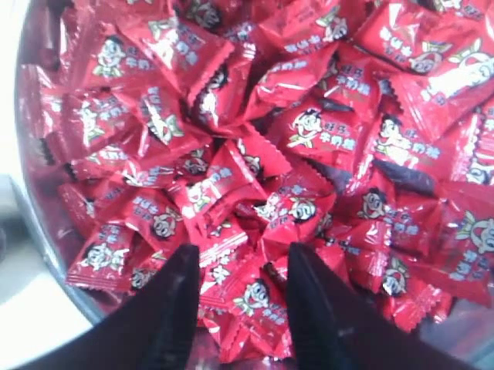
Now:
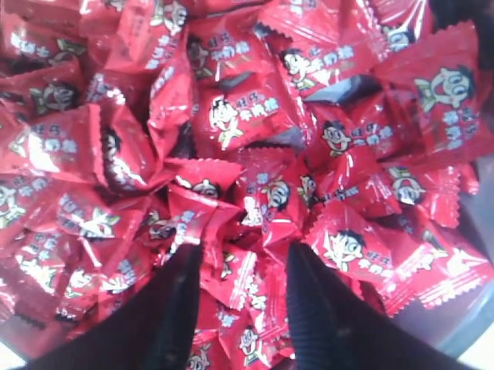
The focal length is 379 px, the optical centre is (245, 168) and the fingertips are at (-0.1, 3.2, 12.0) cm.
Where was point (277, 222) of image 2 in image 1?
[286, 228]
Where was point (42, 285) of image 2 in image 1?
[84, 136]
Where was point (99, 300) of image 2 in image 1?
[110, 178]
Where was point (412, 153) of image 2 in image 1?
[418, 259]
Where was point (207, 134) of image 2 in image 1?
[285, 127]
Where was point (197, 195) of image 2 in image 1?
[244, 164]
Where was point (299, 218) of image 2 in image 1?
[304, 238]
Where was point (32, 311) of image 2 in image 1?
[57, 147]
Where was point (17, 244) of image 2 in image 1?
[91, 93]
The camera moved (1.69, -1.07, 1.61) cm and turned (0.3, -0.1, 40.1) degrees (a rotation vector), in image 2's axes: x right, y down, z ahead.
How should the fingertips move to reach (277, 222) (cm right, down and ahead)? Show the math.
Match in image 1: (286, 228)
Lens distortion: small
With the camera's turn undone = (286, 228) rotated by (-0.3, 0.1, -40.1) degrees = (316, 189)
Shift in x = 316 − 277 = 39 px
Pixels from centre = 316 − 245 = 71 px
Depth = (focal length × move right − pixels from centre × move ahead) / shift = (379 × 1.69 − 71 × 1.61) / 39 = (640.51 − 114.31) / 39 = 526.2 / 39 = 13.5 cm
Right of the camera = (x − centre x) × depth / focal length = (277 − 245) × 13.5 / 379 = 1.1 cm
Down from the camera = (y − centre y) × depth / focal length = (222 − 168) × 13.5 / 379 = 1.9 cm
Offset = (right, down, depth) − fingertips = (1.1, 1.9, 13.5) − (-0.1, 3.2, 12.0) = (1.2, -1.3, 1.5) cm
Would closing now pinch that exact spot? no
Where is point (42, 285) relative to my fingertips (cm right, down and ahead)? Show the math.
Match in image 1: (84, 136)
Lens distortion: small
With the camera's turn undone = (84, 136) rotated by (-0.3, 0.1, -40.1) degrees = (103, 249)
Shift in x = 103 − 42 = 61 px
Pixels from centre = 103 − 245 = -142 px
Depth = (focal length × move right − pixels from centre × move ahead) / shift = (379 × 1.69 − (-142) × 1.61) / 61 = (640.51 − (-228.62)) / 61 = 869.13 / 61 = 14.2 cm
Right of the camera = (x − centre x) × depth / focal length = (42 − 245) × 14.2 / 379 = -7.6 cm
Down from the camera = (y − centre y) × depth / focal length = (285 − 168) × 14.2 / 379 = 4.4 cm
Offset = (right, down, depth) − fingertips = (-7.6, 4.4, 14.2) − (-0.1, 3.2, 12.0) = (-7.5, 1.2, 2.2) cm
Would closing now pinch that exact spot? no
